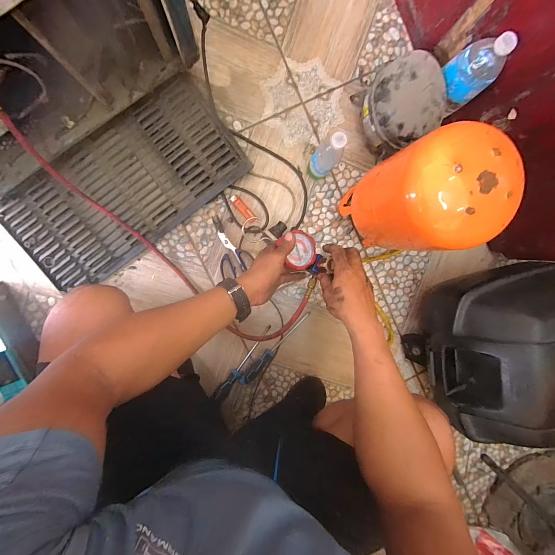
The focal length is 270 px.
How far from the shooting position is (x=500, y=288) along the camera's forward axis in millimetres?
538

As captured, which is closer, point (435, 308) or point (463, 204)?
point (463, 204)

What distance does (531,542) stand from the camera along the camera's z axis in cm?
83.2

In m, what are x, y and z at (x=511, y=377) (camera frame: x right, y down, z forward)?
(0.450, 0.192, 0.525)

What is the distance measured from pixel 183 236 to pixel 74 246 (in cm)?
25.1

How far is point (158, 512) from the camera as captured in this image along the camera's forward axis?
0.676 ft

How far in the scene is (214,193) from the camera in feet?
2.177

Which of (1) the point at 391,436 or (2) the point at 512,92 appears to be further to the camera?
(2) the point at 512,92

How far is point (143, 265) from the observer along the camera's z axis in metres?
0.679

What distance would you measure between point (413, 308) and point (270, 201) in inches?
19.38

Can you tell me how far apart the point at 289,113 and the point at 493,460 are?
117.4 cm

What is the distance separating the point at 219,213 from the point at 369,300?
17.30 inches

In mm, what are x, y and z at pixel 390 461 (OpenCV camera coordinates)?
(138, 226, 334)

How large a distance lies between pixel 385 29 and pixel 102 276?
3.048 feet

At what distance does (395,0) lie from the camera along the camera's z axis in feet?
2.191

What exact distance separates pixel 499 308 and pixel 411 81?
474 millimetres

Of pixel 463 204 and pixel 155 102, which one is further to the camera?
pixel 155 102

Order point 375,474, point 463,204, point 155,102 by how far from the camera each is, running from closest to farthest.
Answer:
point 375,474 → point 463,204 → point 155,102

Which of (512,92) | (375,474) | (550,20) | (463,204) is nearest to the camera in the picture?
(375,474)

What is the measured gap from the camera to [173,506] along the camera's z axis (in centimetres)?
21.8

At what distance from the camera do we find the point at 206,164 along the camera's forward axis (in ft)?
2.097

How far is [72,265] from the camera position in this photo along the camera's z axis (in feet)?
2.130

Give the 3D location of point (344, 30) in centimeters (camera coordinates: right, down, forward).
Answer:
(16.5, -60.8, 67.1)
